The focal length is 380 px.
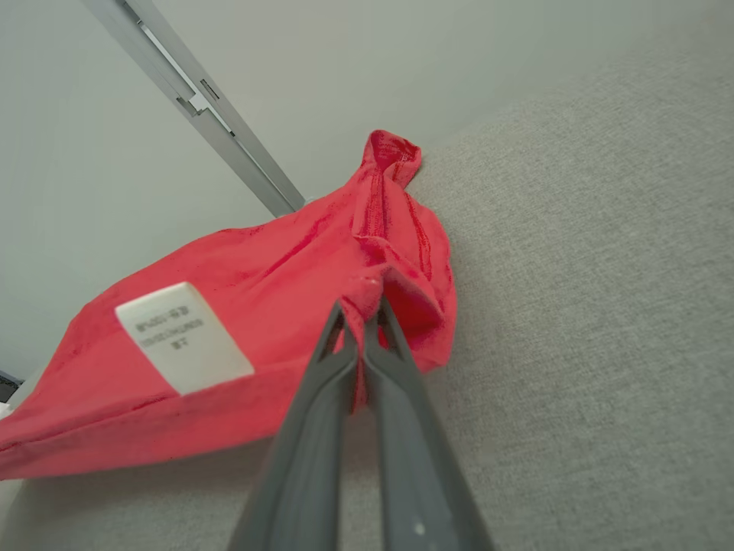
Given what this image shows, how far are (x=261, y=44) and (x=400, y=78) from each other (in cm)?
21.4

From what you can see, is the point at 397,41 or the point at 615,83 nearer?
the point at 615,83

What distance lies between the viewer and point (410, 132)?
63.7 cm

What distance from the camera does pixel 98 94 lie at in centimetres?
56.9

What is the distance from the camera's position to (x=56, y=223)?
710 millimetres

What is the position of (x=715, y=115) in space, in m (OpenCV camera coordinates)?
(0.185, -0.085, 0.201)

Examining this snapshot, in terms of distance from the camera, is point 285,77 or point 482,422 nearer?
point 482,422

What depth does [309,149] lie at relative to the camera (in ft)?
2.13

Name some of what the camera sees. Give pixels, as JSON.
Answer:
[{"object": "label", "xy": [180, 337]}]

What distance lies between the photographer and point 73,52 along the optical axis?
528mm

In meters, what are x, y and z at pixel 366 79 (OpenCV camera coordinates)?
(0.000, -0.303, 0.580)

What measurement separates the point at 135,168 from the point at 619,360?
0.75 meters

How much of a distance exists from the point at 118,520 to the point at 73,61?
0.64 metres

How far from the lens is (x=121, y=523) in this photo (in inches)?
8.44

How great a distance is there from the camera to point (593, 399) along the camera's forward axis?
0.463ft

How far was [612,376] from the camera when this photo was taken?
0.14m

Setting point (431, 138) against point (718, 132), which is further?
point (431, 138)

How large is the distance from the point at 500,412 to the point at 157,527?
194 millimetres
